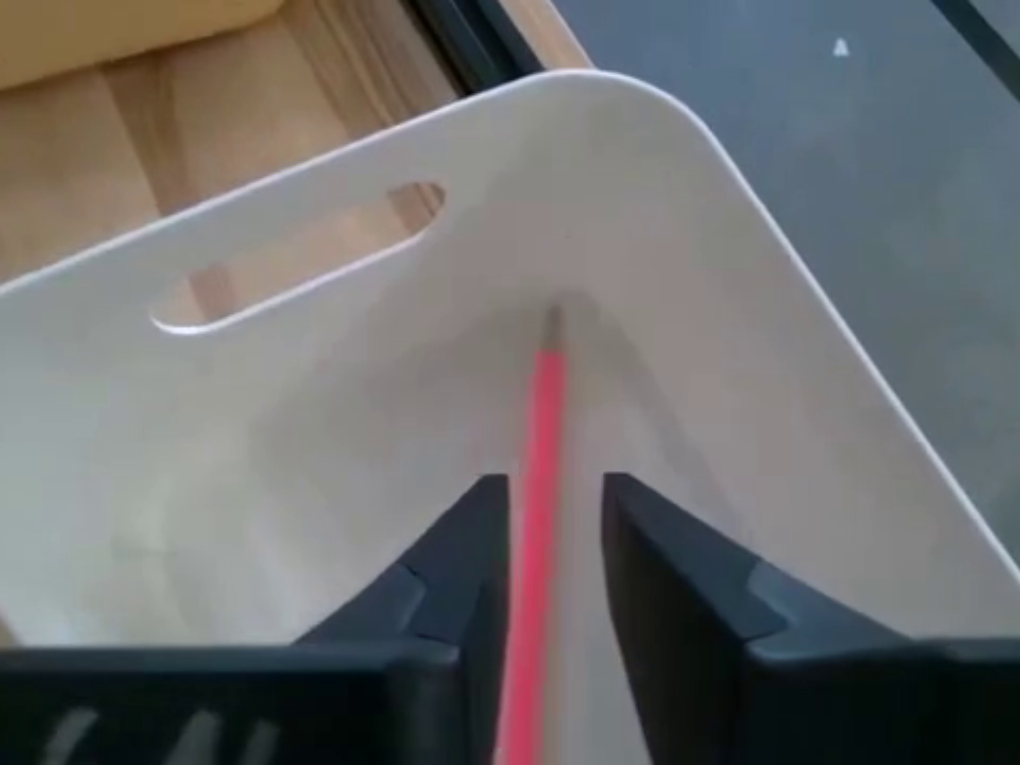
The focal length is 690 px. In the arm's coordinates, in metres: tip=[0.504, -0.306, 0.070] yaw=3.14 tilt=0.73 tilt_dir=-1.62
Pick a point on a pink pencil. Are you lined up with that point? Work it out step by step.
Pink pencil: at (542, 500)
Spot straight below the gripper: (532, 552)
Offset right in the picture ≈ 0.003 m
Offset up in the picture ≈ 0.013 m
Picture right, in the arm's axes = (cos(yaw), sin(yaw)) = (cos(3.14), sin(3.14)) = (-1.000, 0.002)
Picture up, in the arm's axes = (-sin(yaw), cos(yaw)) = (-0.002, -1.000)
Move = offset right × picture right + offset up × picture up = 0.003 × (-1.000, 0.002) + 0.013 × (-0.002, -1.000) = (-0.003, -0.013) m
New position = tip + move = (0.504, -0.306) + (-0.003, -0.013) = (0.501, -0.319) m
Length of the move = √((-0.003)² + (-0.013)²) = 0.013 m
Lined up (within 0.02 m)? 0.013 < 0.02, so yes
